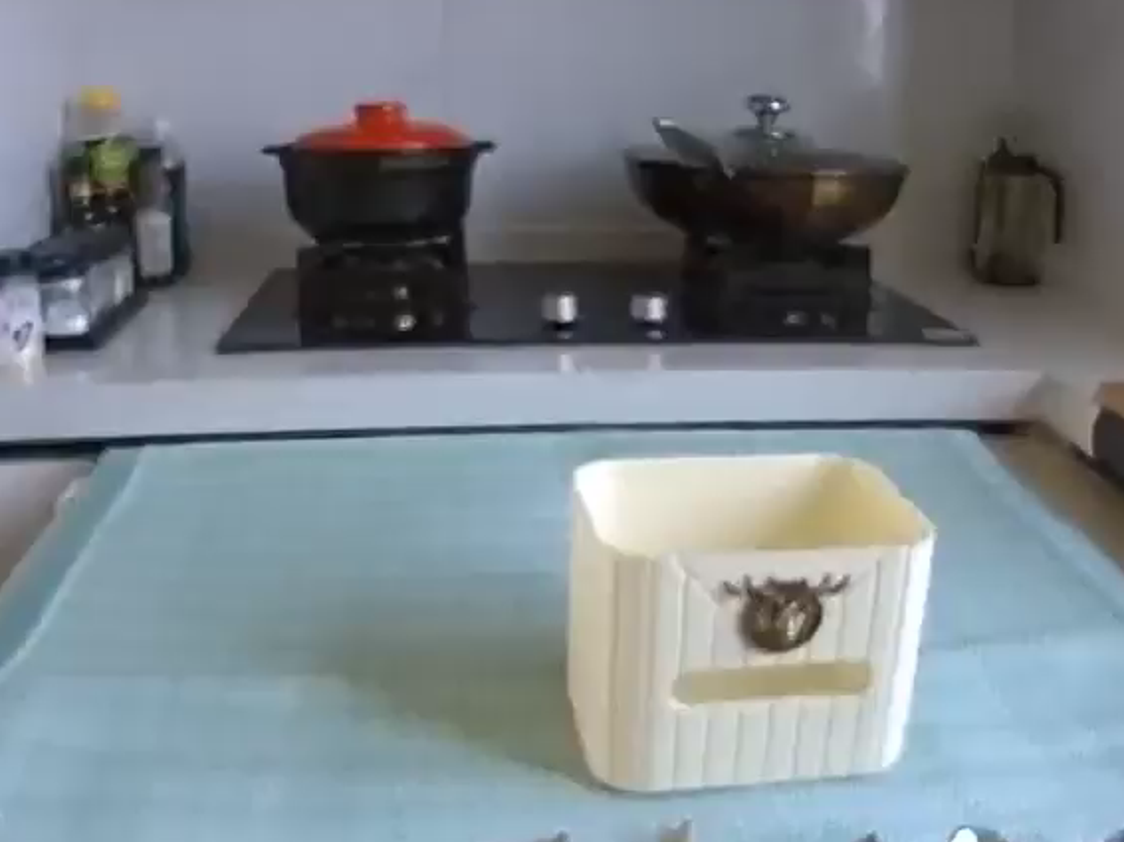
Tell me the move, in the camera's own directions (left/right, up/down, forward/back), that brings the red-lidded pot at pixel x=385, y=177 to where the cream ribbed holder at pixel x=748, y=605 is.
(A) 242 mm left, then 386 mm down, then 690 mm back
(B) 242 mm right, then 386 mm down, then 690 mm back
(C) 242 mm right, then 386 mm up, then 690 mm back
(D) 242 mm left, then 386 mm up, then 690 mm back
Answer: (B) 242 mm right, then 386 mm down, then 690 mm back
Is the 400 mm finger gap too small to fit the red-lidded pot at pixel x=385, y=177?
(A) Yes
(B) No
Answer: (B) No
